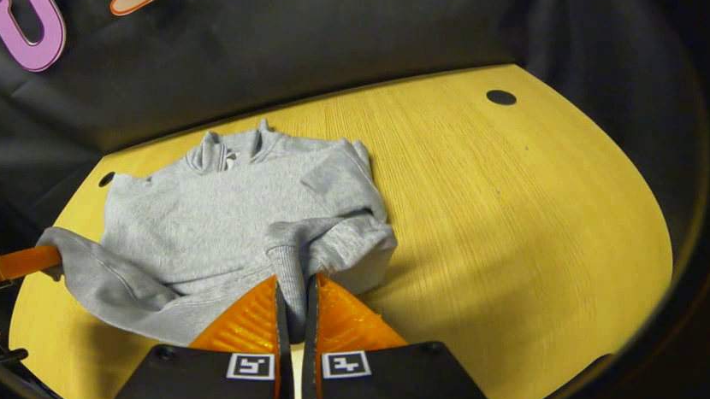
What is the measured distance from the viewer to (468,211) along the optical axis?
26.8 centimetres

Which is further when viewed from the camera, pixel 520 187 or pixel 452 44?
pixel 452 44

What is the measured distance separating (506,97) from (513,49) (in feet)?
0.737

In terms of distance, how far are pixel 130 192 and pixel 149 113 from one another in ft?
0.790

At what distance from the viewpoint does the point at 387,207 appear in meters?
0.287

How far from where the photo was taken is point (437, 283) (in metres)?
0.225

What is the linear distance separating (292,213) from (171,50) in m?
0.423

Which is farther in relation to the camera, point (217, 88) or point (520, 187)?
point (217, 88)

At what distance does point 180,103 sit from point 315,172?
14.25 inches

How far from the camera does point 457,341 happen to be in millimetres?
186

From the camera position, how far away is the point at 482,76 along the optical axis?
0.442 metres

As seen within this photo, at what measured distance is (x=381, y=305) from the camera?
21.9 centimetres

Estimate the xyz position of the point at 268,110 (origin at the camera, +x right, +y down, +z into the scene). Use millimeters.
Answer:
(-159, -188, 468)

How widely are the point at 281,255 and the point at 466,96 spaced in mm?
418

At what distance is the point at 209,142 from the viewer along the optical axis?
0.391m

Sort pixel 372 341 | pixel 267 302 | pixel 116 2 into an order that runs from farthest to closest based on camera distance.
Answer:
pixel 116 2 > pixel 267 302 > pixel 372 341

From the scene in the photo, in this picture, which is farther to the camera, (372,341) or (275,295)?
(275,295)

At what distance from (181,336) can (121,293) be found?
0.245 ft

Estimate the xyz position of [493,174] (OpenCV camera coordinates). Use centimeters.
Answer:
(16.4, -2.6, 29.2)

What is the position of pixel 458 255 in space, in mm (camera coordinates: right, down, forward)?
(98, 60, 239)

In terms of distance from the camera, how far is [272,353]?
3.11 inches

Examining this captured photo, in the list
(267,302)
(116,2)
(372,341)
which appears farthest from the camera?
(116,2)

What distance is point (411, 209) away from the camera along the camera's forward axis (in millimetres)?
281
